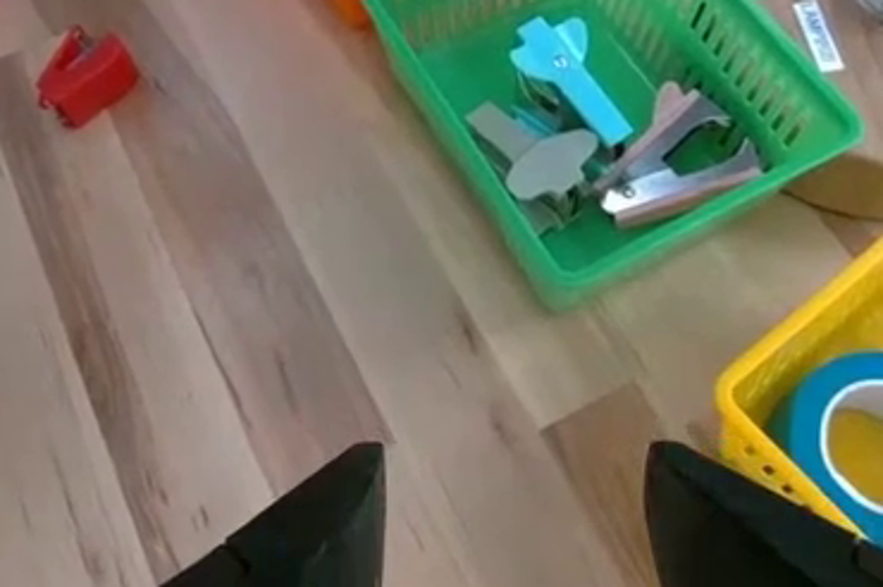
In the camera's view, should the gripper head left or right to get from the blue tape roll located at 877,382 to the red staple remover located at 91,75? Left
If someone pokes the left side of the blue tape roll located at 877,382 from the camera's perspective, does it slide farther or closer with respect to the red staple remover located at 91,75? Farther
